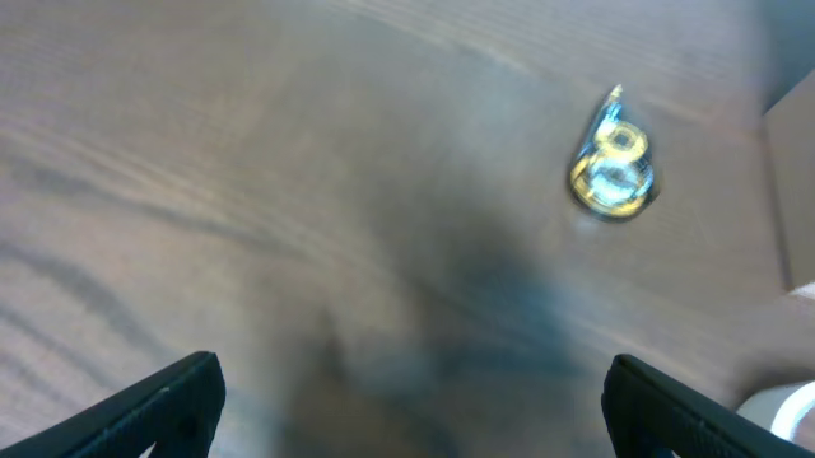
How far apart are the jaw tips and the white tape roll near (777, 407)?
The gap is 0.158 meters.

